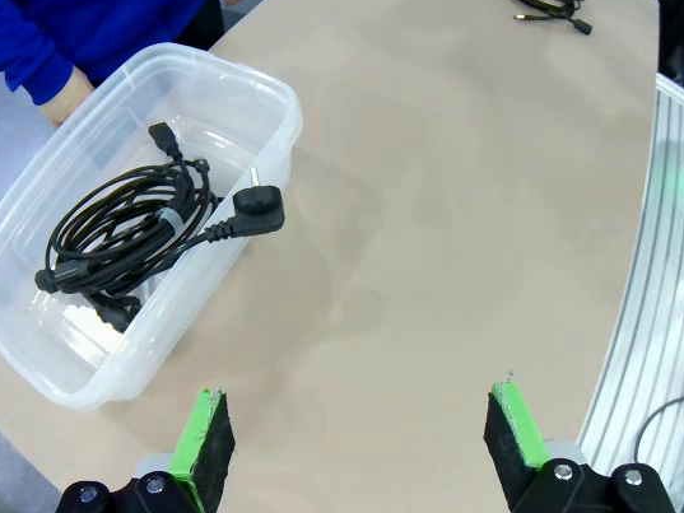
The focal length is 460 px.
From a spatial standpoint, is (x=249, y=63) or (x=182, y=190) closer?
(x=182, y=190)

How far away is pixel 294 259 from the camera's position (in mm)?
452

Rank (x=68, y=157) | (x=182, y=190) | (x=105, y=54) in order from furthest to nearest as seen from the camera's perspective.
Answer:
(x=105, y=54) → (x=68, y=157) → (x=182, y=190)

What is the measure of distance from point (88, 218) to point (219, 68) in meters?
0.188

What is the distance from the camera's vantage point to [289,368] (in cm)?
41.0

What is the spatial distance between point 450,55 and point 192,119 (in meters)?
0.341

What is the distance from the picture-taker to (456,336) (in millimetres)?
421

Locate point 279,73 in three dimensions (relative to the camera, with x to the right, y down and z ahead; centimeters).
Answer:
(-8.0, -23.3, 55.4)

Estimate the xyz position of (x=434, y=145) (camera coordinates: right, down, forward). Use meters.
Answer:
(0.105, -0.126, 0.508)

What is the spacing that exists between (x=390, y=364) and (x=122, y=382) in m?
0.235

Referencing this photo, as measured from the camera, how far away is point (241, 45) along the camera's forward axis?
22.78 inches

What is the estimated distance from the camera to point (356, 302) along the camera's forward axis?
1.427 feet

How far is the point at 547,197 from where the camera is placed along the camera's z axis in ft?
1.583

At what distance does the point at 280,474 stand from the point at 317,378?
0.093m

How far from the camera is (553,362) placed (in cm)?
40.9

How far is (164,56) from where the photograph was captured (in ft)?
1.399

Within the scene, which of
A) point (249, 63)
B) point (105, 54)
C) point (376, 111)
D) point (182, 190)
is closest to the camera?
point (182, 190)

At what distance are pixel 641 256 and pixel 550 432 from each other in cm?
39.6

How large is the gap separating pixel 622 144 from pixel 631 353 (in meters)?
0.292

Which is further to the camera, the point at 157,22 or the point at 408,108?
the point at 157,22

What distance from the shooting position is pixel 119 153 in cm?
46.0

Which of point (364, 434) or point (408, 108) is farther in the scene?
point (408, 108)

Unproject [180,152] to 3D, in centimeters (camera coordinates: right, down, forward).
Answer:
(-17.3, -11.3, 46.7)
